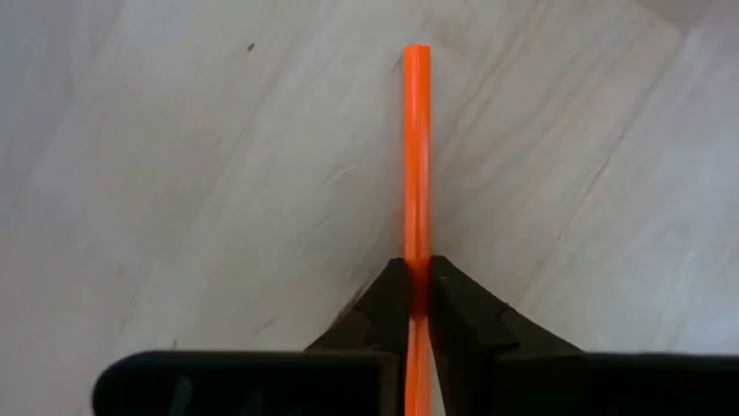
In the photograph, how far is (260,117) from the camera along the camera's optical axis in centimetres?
9.5

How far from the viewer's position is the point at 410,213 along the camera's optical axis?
0.096 m

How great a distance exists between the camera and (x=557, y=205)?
0.098 m

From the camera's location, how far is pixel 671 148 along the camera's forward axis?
0.315 ft

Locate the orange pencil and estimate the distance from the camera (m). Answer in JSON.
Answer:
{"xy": [417, 162], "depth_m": 0.095}

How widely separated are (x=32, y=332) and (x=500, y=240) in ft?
0.422

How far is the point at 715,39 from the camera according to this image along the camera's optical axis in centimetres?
9.3

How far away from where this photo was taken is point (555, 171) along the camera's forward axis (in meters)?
0.097

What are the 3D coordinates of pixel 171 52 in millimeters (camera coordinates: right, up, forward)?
(-51, 40, 94)

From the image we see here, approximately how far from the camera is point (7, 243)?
0.098 meters

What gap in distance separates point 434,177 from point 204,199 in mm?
60

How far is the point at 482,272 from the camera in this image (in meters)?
0.099

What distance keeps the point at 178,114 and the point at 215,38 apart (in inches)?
0.84

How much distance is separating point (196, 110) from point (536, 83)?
87 mm

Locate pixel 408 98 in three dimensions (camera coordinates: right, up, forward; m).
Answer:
(0.009, 0.028, 0.094)
